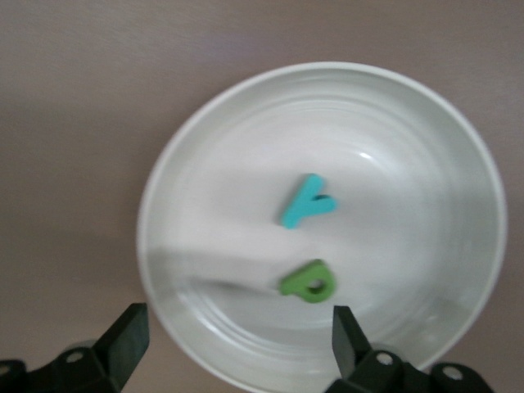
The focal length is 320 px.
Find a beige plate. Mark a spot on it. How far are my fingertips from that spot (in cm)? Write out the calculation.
Where the fingertips would meet: at (243, 313), depth: about 16.4 cm
Beige plate: at (164, 205), depth: about 17.2 cm
Ahead = object depth - fingertip depth = 17.2 - 16.4 = 0.8 cm
Right of the fingertips: about -4.3 cm
Down from the fingertips: about -5.6 cm
Straight-line distance = sqrt(ahead^2 + right^2 + down^2) = sqrt(0.8^2 + (-4.3)^2 + (-5.6)^2) = 7.1 cm
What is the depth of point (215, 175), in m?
0.179
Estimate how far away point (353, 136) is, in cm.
17.5
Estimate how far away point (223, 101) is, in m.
0.152
